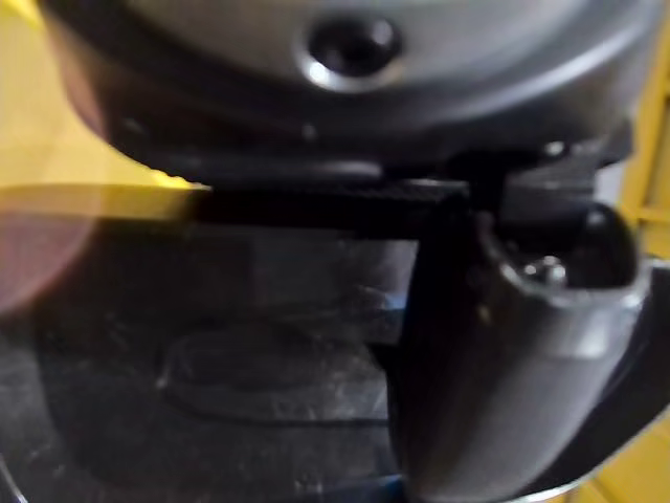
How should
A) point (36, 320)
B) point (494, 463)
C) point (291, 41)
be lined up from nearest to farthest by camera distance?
point (291, 41) < point (494, 463) < point (36, 320)

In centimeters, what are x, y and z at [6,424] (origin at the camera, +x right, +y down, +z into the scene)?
(-12.5, 5.6, 11.1)

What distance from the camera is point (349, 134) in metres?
0.047

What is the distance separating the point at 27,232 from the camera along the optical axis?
0.321 ft

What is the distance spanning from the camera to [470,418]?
2.72 inches

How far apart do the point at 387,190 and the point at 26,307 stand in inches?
4.67

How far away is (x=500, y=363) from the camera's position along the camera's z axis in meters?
0.056

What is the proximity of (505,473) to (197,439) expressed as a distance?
0.351 feet

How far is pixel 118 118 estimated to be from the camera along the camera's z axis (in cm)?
4.9

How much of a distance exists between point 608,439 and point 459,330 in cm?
13.5

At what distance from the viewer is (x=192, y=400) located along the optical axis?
11.2 centimetres

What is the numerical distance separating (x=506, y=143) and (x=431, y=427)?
0.066m

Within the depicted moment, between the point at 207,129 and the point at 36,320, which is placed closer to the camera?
the point at 207,129

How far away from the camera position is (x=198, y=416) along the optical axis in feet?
0.378

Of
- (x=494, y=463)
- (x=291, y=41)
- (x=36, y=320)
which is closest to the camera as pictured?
(x=291, y=41)

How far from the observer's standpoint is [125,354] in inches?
3.98

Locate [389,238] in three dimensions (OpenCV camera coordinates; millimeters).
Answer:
(10, -8, 78)

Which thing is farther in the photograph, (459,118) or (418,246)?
(418,246)

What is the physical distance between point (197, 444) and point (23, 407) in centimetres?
6.0

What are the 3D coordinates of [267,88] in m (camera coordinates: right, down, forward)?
(-0.011, -0.025, 0.043)

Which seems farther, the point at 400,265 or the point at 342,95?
the point at 400,265

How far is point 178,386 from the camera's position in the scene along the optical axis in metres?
0.108
